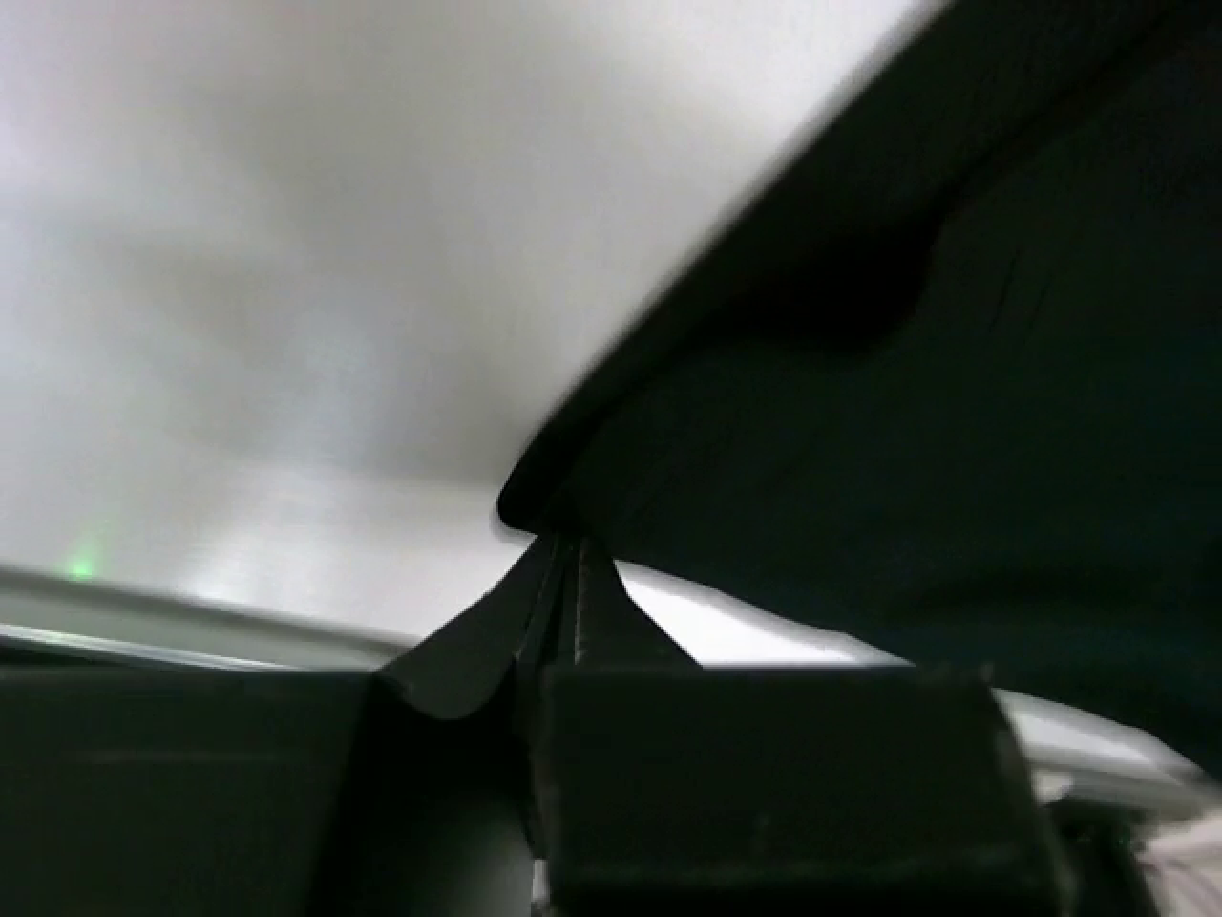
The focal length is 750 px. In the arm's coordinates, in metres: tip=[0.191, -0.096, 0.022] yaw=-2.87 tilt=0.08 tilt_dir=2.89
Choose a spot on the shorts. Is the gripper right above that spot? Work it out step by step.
Shorts: at (917, 440)
Going straight down, the gripper lands at: (566, 489)
Error right in the picture ≈ 0.070 m
Error up in the picture ≈ 0.013 m
Picture right, in the arm's axes = (cos(yaw), sin(yaw)) = (cos(-2.87), sin(-2.87)) = (-0.963, -0.268)
Picture up, in the arm's axes = (-sin(yaw), cos(yaw)) = (0.268, -0.963)
Move = error right × picture right + error up × picture up = 0.070 × (-0.963, -0.268) + 0.013 × (0.268, -0.963) = (-0.064, -0.031) m
Target = tip + move = (0.191, -0.096) + (-0.064, -0.031) = (0.127, -0.127) m
Distance to move = √((-0.064)² + (-0.031)²) = 0.071 m
Lined up (within 0.02 m)? 0.071 ≥ 0.02, so no
